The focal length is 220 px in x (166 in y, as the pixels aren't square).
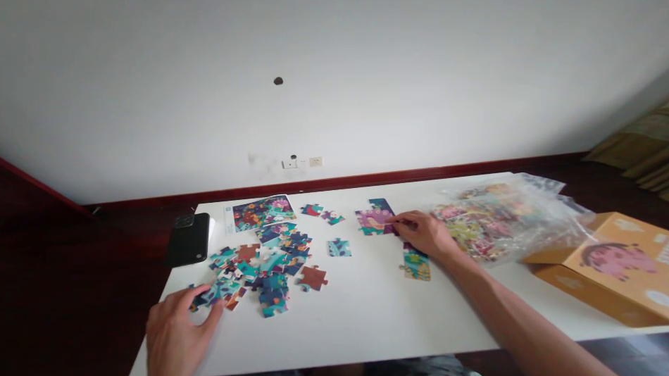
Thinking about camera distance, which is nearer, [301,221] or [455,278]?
[455,278]

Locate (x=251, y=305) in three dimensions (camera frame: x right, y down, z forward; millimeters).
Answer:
(-147, 275, 353)

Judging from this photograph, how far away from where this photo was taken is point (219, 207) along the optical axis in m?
0.57

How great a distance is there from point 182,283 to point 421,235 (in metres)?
0.49

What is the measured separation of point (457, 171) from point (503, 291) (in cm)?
161.5

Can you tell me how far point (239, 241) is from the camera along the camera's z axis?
1.534ft

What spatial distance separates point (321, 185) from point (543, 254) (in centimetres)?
131.2

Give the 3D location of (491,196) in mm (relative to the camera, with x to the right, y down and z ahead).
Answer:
(346, 27, 557)

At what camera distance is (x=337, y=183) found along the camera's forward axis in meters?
1.67

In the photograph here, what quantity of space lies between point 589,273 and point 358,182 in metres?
1.35

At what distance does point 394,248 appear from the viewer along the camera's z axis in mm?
471

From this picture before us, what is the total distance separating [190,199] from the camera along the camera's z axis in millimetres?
1542

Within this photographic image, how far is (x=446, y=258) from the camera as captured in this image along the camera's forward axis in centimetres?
41.4

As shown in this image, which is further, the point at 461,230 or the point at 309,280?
the point at 461,230

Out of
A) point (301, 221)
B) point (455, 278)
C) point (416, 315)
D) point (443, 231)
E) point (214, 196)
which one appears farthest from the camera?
point (214, 196)

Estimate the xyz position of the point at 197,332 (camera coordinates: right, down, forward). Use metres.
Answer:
(-0.191, 0.267, 0.266)

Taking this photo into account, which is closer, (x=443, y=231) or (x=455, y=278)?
(x=455, y=278)

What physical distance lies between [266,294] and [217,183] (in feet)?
4.42

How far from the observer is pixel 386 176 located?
1.65 m

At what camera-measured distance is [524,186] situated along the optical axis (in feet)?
1.75

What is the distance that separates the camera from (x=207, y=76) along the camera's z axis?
1.23 metres

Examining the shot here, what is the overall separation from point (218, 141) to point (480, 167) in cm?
188.1

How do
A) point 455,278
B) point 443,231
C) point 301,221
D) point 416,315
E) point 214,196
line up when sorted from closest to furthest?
point 416,315
point 455,278
point 443,231
point 301,221
point 214,196
